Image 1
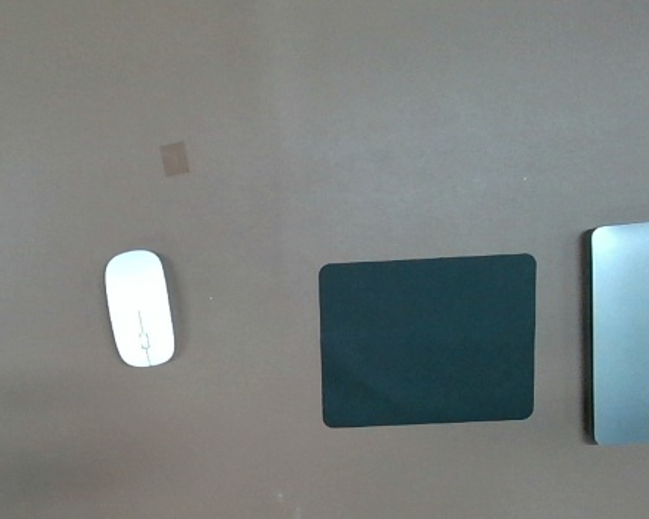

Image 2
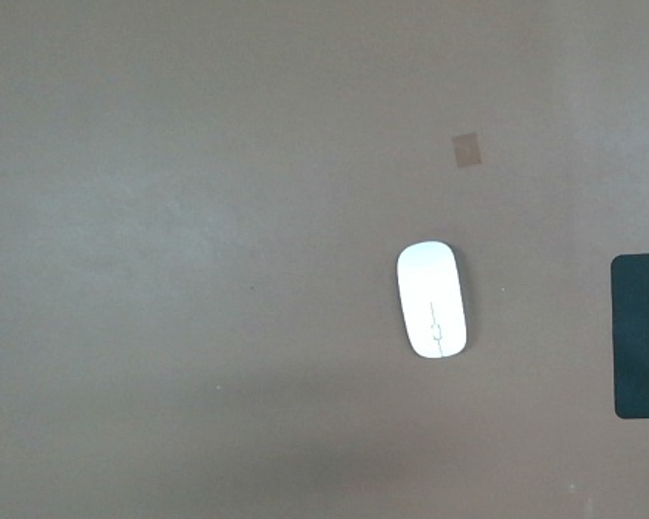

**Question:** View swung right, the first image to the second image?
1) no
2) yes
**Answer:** 1

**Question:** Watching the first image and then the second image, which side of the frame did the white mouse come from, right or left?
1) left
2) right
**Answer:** 1

